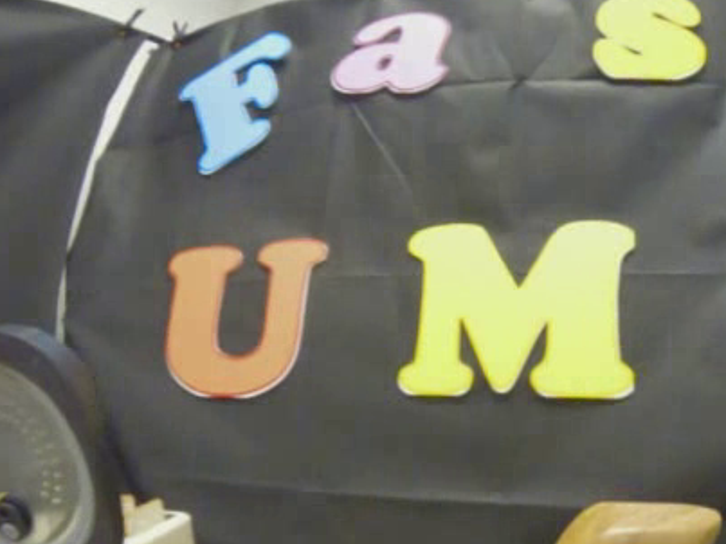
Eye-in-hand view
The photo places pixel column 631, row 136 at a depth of 82 cm.
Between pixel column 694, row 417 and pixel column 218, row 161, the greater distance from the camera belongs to pixel column 218, row 161.
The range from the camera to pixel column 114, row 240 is 111 cm.
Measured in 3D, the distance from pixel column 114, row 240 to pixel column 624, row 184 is 94 cm.
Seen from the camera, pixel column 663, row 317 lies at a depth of 71 cm.
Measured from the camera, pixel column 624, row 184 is 81 cm away.
